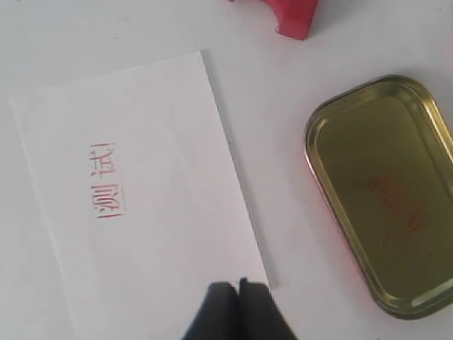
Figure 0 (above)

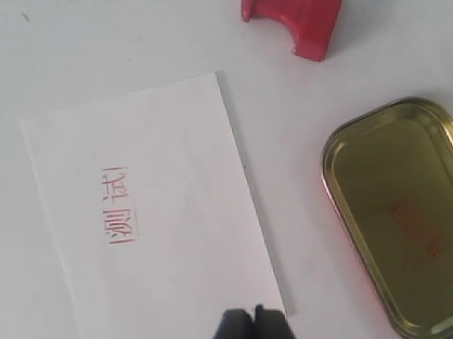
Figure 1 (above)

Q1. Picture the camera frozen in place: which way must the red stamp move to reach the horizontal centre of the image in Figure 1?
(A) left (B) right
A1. (B)

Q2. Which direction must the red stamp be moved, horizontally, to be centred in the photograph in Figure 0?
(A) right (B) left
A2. (A)

